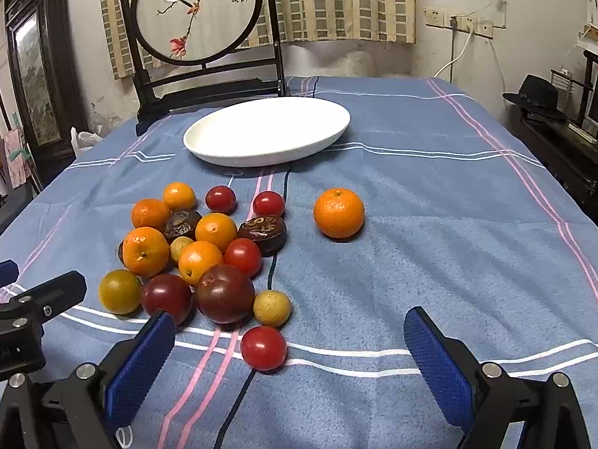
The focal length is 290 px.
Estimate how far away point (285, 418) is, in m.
0.13
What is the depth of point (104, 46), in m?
1.07
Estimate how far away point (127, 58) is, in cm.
108.6
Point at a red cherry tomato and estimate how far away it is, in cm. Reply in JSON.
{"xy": [262, 344], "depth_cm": 15.6}
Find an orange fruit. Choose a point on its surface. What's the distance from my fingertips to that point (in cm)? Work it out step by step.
Where the fingertips would meet: pixel (293, 308), depth ~ 12.9 cm
Orange fruit: pixel (339, 208), depth ~ 23.4 cm
Ahead = object depth - fingertip depth = 23.4 - 12.9 = 10.5 cm
Right of the fingertips ~ 3.9 cm
Down from the fingertips ~ -5.4 cm
Straight-line distance = sqrt(ahead**2 + right**2 + down**2) = sqrt(10.5**2 + 3.9**2 + (-5.4)**2) = 12.4 cm
